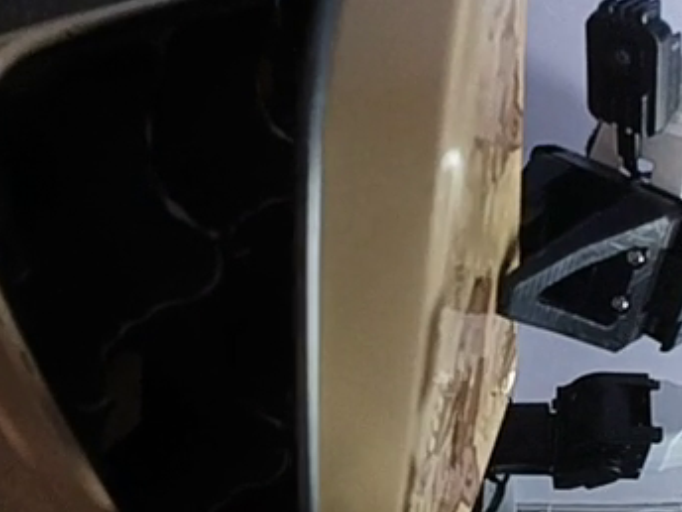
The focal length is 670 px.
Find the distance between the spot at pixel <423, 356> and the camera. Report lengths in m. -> 0.069 m, roughly.
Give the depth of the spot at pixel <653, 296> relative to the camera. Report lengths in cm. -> About 26.5 cm.
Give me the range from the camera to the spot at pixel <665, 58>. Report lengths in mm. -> Roughly 225 mm.
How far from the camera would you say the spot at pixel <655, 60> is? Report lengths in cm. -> I'd say 22.4 cm.
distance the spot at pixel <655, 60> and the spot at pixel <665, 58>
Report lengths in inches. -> About 0.2 in apart.
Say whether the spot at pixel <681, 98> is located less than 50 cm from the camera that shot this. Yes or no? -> Yes
